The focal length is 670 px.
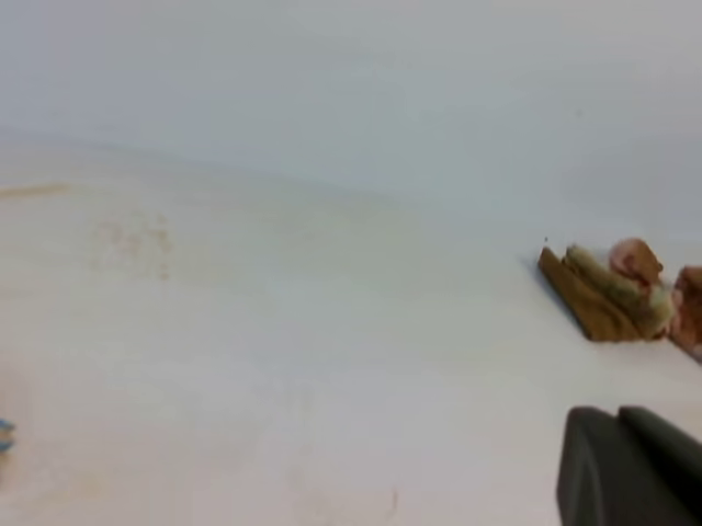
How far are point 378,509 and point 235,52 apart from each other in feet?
1.262

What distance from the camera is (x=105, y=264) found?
455 mm

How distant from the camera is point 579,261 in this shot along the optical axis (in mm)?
549

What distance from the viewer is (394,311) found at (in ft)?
1.589

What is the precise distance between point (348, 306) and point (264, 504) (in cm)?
17.8

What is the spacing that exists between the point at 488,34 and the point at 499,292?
21.0 cm

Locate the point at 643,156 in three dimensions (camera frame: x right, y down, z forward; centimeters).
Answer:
(27.9, -11.6, 61.7)

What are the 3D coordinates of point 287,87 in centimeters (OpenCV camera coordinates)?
(-4.3, -16.6, 56.9)

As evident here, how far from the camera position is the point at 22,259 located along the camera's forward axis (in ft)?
1.448

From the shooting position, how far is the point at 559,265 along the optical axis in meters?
0.551

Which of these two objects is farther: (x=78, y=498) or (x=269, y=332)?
(x=269, y=332)

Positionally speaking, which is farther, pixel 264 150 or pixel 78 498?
pixel 264 150

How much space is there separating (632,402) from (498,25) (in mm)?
310

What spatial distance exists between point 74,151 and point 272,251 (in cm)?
20.1

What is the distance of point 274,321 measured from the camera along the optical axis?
1.460ft

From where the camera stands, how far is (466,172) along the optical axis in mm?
620

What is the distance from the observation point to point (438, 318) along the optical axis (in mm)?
489

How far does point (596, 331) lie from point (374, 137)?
249 millimetres

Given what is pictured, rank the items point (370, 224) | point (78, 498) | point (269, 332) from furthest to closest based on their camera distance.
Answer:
point (370, 224)
point (269, 332)
point (78, 498)

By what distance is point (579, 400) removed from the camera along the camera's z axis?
0.450 metres

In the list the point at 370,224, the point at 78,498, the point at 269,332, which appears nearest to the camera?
the point at 78,498

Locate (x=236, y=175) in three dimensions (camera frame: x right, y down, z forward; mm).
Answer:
(-92, -95, 596)

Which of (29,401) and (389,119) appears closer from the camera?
(29,401)
